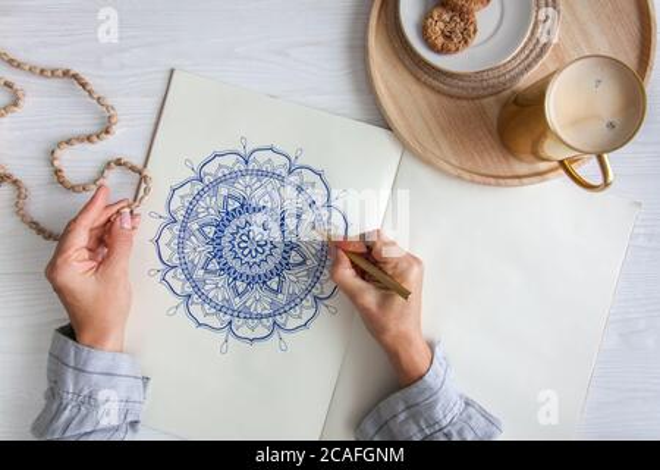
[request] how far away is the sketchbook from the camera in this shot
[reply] 80.2 cm.
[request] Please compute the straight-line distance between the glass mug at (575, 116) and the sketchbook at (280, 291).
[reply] 28.0 cm.
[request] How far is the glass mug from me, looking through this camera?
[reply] 73.0 cm.
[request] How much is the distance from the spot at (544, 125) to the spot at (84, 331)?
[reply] 40.3 cm.
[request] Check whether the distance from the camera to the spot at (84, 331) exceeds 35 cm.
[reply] Yes.
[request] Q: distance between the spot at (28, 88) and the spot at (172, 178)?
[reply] 14.2 cm.
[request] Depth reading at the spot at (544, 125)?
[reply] 73.5 cm.
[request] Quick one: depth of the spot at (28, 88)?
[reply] 79.4 cm.
